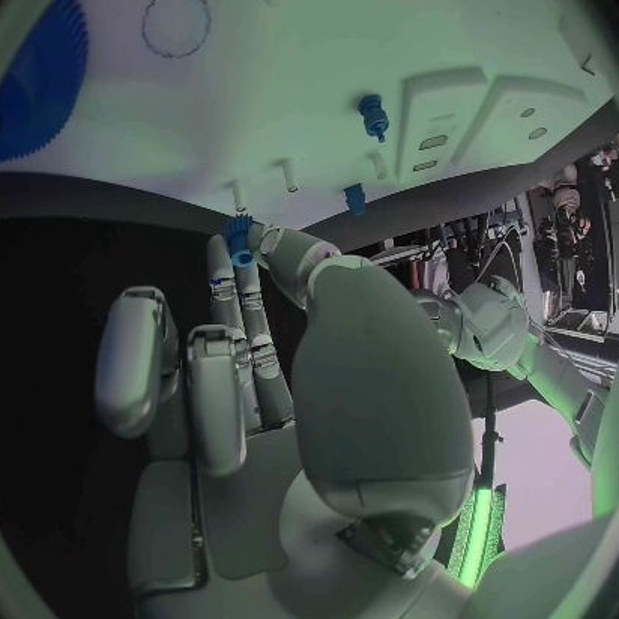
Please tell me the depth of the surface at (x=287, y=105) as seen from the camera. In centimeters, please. It's about 8.5 centimeters away.
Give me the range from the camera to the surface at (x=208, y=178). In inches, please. That's 4.7 inches.
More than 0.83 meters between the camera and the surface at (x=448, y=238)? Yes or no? Yes.
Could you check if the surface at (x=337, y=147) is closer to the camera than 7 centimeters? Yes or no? No.
